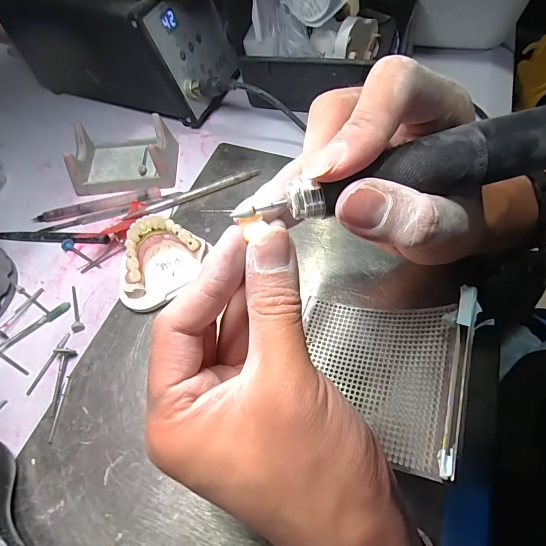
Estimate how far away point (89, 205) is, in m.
0.326
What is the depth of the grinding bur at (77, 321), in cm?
27.9
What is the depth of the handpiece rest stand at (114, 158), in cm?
34.1
